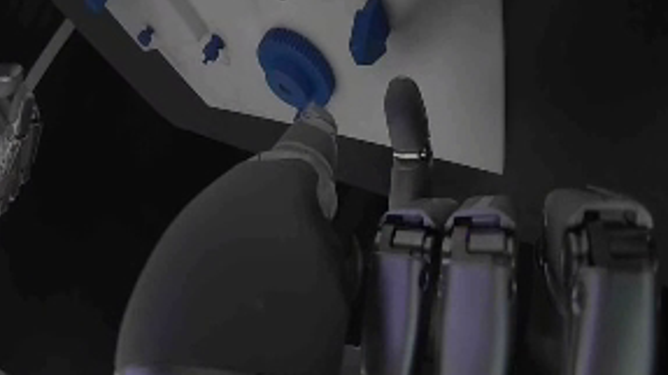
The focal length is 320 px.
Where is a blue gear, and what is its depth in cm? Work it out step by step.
Pixel: (296, 73)
Opposite edges: (264, 39), (326, 102)
Span in pixels = sqrt((326 - 264)^2 + (102 - 39)^2) = 88 px
Physical span: about 5.6 cm
Depth = focal length * physical span / span in pixels = 320 * 5.6 / 88 = 20.4 cm
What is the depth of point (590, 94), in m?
0.129
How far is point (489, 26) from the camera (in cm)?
12.8
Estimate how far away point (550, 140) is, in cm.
16.8
